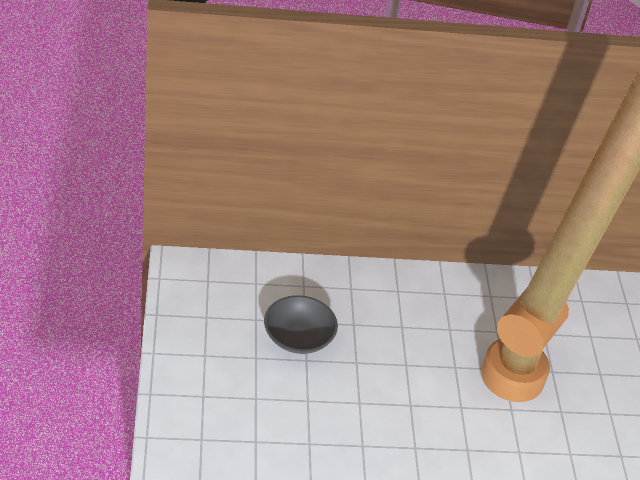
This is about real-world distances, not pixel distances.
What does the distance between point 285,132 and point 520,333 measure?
1.160ft

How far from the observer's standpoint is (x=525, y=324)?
52.52 inches

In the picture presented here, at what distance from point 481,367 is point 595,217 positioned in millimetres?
302

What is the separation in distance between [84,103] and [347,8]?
2.869ft

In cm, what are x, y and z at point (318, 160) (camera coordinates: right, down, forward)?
(-0.2, -9.4, 143.9)

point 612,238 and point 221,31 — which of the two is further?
point 612,238

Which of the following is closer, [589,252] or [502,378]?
[589,252]

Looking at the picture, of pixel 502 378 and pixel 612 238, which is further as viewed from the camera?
pixel 612 238

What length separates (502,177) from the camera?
4.820 feet

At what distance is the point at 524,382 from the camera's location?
4.574ft

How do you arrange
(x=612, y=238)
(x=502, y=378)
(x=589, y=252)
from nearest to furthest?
(x=589, y=252) → (x=502, y=378) → (x=612, y=238)

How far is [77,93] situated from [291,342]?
1.844 metres

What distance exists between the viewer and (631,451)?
1386 millimetres

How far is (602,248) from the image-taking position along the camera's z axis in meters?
1.563

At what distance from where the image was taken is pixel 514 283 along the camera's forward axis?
61.26 inches

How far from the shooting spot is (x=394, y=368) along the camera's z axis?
143.2 centimetres

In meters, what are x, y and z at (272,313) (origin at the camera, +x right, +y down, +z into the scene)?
(-0.057, 0.088, 1.448)

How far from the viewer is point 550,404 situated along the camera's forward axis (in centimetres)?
142.1

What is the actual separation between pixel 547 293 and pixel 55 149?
189.3 centimetres

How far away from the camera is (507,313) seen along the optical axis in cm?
134.7

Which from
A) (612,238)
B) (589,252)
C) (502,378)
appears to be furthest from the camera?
(612,238)

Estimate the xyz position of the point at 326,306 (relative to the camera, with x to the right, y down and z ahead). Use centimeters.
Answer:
(0.8, 8.0, 145.6)

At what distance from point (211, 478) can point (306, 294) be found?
11.63 inches
